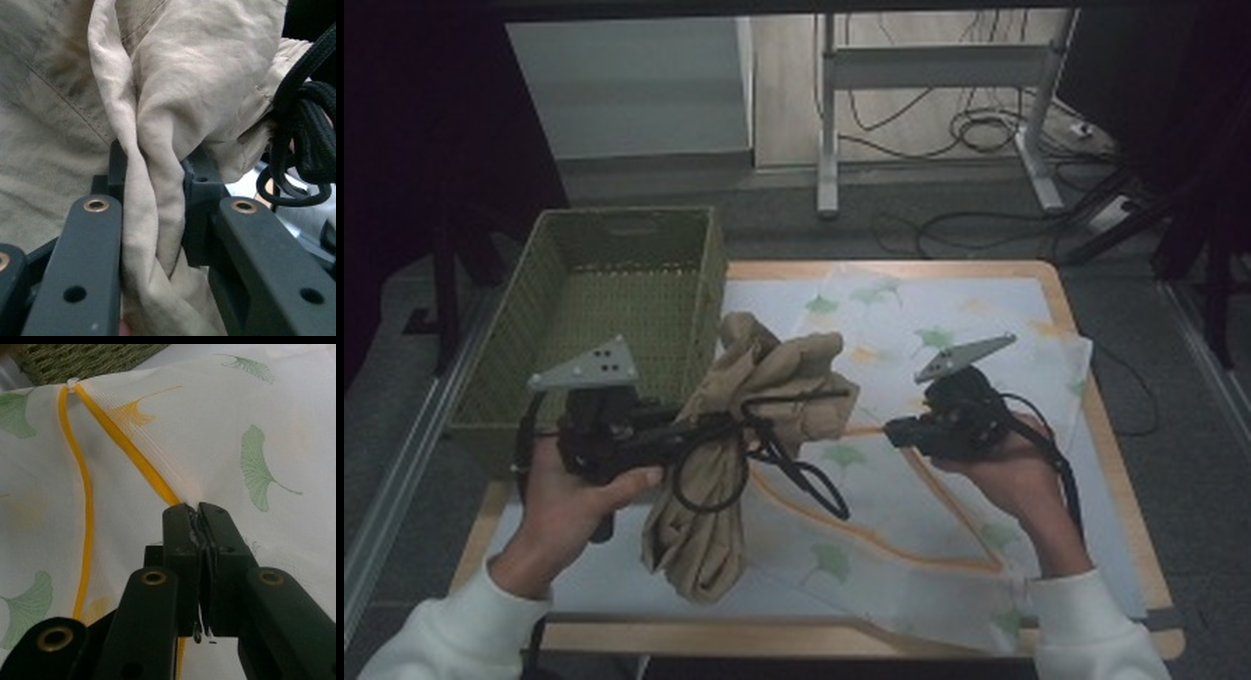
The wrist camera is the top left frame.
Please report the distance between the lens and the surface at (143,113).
9 centimeters
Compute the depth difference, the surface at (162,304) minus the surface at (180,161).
-2 centimeters
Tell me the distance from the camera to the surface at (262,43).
10 centimeters
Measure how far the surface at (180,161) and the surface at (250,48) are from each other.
4 centimeters
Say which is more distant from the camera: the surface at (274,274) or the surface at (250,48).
The surface at (250,48)
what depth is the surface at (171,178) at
9 centimeters
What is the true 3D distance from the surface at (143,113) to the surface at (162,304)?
5 centimeters
